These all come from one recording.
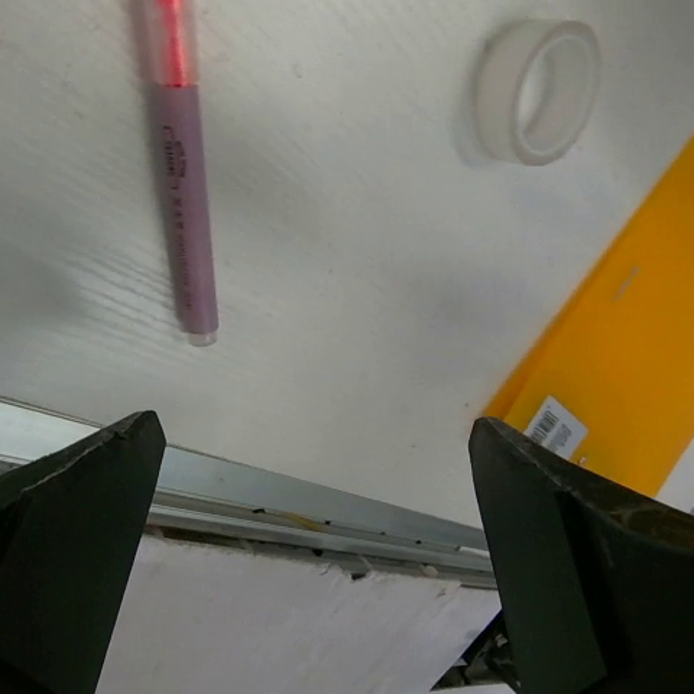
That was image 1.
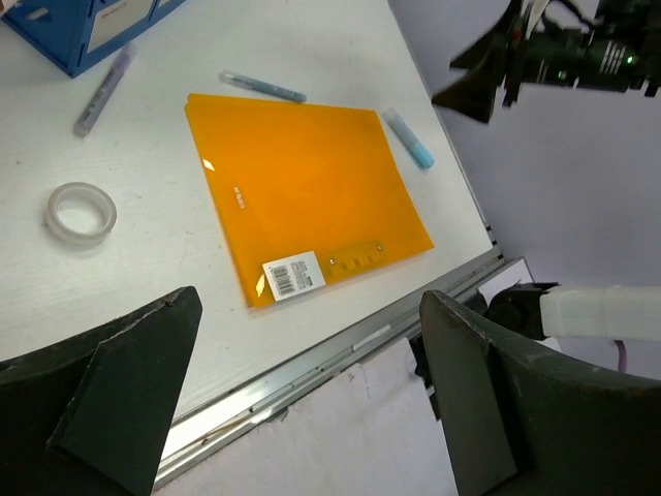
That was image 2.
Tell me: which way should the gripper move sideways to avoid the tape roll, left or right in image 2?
Right.
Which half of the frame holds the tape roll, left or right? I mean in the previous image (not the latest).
Right.
